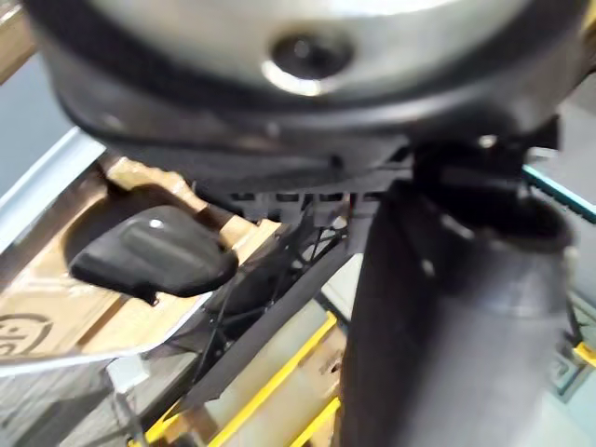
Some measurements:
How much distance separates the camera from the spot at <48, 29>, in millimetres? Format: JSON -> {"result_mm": 39}
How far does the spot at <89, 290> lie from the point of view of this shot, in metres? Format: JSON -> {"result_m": 0.376}
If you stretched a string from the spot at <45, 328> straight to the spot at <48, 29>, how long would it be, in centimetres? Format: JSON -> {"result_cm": 47.7}
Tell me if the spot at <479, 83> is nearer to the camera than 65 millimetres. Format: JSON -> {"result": true}
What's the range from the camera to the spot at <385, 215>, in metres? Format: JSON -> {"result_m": 0.053}
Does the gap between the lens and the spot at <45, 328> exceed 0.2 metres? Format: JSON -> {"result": true}
